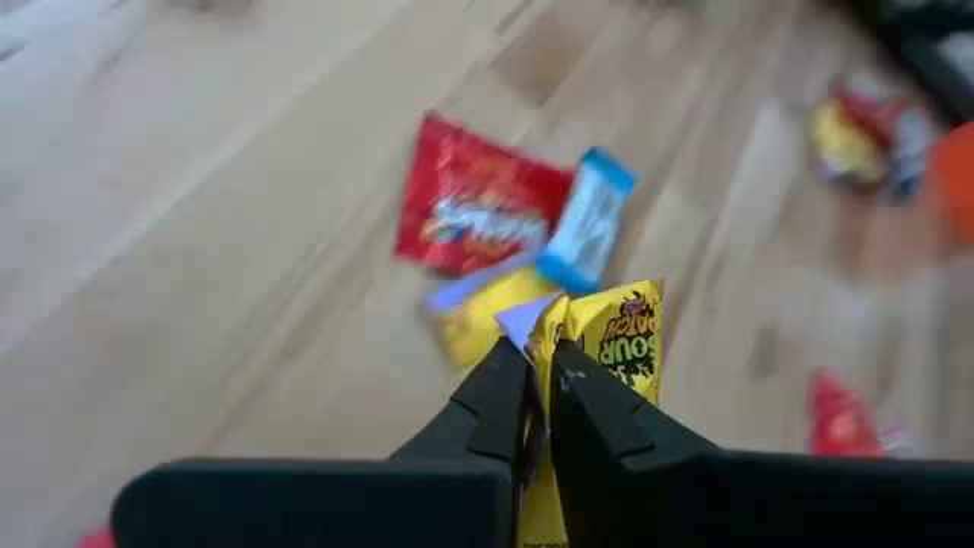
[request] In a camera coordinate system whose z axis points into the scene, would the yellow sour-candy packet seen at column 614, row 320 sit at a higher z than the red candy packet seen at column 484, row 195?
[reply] no
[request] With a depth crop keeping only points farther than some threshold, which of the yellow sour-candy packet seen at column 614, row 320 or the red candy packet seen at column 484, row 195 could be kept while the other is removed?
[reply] the red candy packet
